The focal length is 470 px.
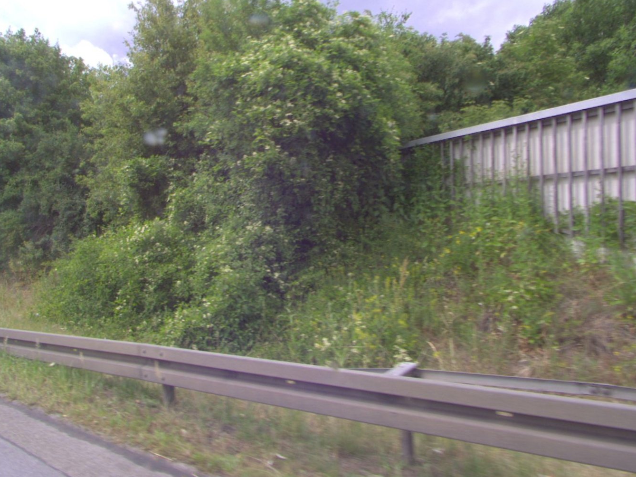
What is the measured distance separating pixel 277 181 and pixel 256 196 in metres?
0.78

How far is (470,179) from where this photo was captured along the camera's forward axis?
8.18 meters

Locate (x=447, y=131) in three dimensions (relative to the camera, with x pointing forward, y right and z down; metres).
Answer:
(8.99, 2.39, -1.92)

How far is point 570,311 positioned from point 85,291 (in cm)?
824

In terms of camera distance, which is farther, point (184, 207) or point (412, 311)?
point (184, 207)

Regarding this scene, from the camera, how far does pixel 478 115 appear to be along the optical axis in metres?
8.51

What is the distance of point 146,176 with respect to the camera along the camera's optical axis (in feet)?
34.1

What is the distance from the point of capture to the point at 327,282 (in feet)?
25.2

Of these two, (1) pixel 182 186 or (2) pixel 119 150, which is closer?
(1) pixel 182 186

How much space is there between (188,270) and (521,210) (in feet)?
18.4

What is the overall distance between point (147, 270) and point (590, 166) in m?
7.31

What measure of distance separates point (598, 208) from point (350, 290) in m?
3.31

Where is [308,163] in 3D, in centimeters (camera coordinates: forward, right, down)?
(725, -15, -113)

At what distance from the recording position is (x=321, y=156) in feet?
25.3

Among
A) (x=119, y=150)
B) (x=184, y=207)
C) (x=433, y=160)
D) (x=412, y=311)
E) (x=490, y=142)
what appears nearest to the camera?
(x=412, y=311)

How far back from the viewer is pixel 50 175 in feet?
46.1

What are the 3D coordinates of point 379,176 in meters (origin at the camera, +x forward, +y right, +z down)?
(10.02, 1.27, -1.25)

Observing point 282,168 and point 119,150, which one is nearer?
point 282,168

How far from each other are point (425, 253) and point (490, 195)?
1.35 metres

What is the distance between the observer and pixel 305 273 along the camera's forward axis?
8.07 m

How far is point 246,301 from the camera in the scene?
6471mm

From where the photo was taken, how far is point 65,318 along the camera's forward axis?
8821 mm

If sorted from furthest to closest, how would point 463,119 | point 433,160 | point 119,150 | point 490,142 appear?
point 119,150
point 463,119
point 433,160
point 490,142
